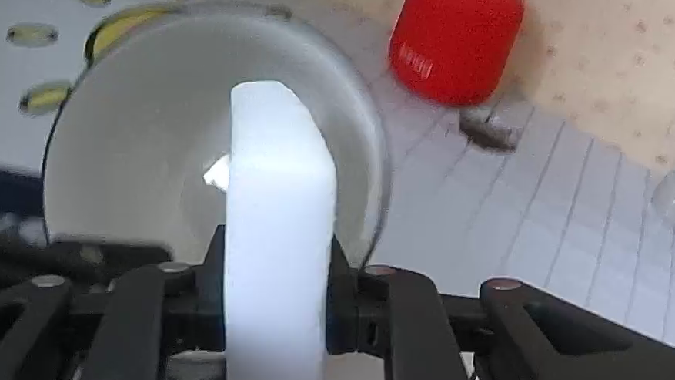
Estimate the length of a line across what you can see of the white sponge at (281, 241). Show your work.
True size ≈ 1.8 cm
Endpoints: (225, 240), (332, 243)
Size in the image = √((332 - 225)² + (243 - 240)²) = 107 px
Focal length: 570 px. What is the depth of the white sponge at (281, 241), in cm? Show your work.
Depth = focal length × true size / size in the image = 570 × 1.8 / 107 = 9.6 cm
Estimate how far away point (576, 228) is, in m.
0.29
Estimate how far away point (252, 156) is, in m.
0.09
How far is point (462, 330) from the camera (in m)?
0.09
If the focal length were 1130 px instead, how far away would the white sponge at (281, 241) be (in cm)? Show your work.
Depth = focal length × true size / size in the image = 1130 × 1.8 / 107 = 19.0 cm
